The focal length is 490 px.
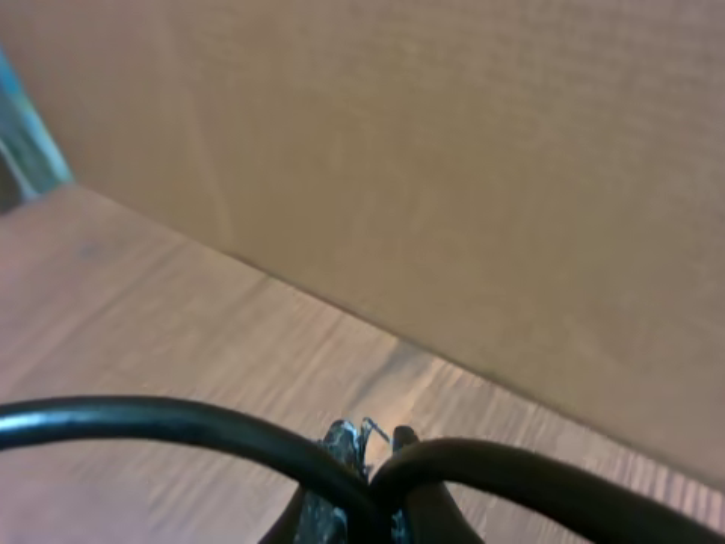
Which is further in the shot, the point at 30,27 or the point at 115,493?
the point at 30,27

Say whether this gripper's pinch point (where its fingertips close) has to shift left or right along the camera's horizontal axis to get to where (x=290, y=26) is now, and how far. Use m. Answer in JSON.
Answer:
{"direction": "left", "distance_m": 0.038}

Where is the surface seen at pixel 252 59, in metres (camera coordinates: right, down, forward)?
(-0.057, -0.111, 0.257)

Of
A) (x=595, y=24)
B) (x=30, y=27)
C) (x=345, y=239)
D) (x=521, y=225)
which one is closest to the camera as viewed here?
(x=595, y=24)

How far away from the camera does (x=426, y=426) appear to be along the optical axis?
30.5 cm

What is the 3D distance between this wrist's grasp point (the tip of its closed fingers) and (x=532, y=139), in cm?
15.3

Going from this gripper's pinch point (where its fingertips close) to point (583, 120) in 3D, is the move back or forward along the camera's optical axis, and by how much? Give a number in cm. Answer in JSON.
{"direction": "forward", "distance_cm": 8.8}

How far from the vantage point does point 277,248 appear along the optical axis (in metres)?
0.365

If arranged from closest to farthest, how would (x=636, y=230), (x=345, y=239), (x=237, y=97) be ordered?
(x=636, y=230) → (x=237, y=97) → (x=345, y=239)

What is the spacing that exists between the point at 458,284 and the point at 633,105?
0.137 m

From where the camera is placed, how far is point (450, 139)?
221 mm

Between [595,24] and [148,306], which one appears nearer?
[595,24]

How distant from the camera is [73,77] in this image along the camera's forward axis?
1.201 ft

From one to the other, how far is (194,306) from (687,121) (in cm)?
33.2

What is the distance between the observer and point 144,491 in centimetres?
28.6

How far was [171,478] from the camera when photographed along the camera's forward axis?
0.291m

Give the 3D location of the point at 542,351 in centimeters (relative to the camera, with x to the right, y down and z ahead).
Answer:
(10.5, 4.6, 27.8)

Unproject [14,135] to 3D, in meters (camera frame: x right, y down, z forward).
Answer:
(-0.315, -0.124, 0.456)

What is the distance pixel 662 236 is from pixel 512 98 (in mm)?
83

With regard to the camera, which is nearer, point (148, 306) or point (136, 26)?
point (136, 26)

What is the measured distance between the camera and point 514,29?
0.577 feet

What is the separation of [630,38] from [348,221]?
7.03 inches

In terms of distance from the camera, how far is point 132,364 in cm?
34.5

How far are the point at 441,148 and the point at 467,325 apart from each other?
0.397 feet

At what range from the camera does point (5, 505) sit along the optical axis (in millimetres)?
285

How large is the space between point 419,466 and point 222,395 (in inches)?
11.07

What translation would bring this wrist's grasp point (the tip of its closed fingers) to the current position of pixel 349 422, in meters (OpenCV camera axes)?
(-0.011, 0.053, 0.190)
